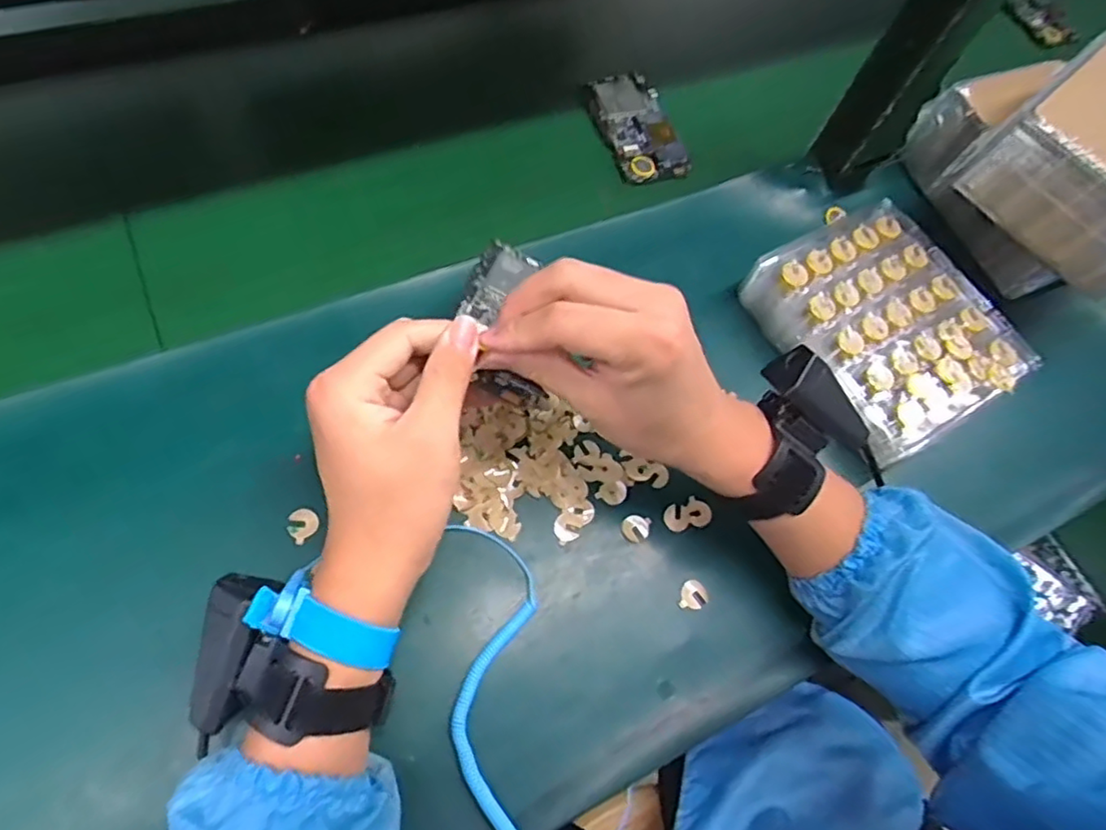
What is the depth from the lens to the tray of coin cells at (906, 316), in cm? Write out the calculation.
Opposite edges: (801, 236), (965, 418)
Physical span across the line of sight ≈ 18.4 cm
Span in pixels = √((965 − 801)² + (418 − 236)²) = 245 px
Focal length ≈ 640 px
Depth = focal length × physical span ÷ span in pixels = 640 × 18.4 ÷ 245 = 48.1 cm
